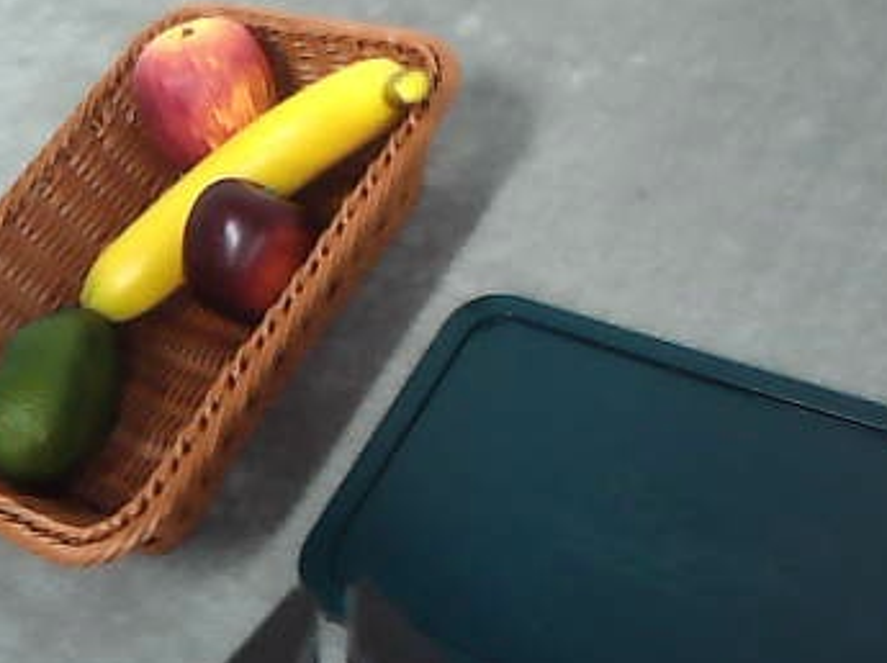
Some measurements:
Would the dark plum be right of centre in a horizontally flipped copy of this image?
yes
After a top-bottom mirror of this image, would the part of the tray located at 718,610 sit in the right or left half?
right
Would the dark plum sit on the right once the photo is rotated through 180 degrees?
yes
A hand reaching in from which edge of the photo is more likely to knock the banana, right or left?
left
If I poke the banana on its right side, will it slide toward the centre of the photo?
no
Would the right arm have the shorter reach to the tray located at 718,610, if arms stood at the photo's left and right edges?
yes
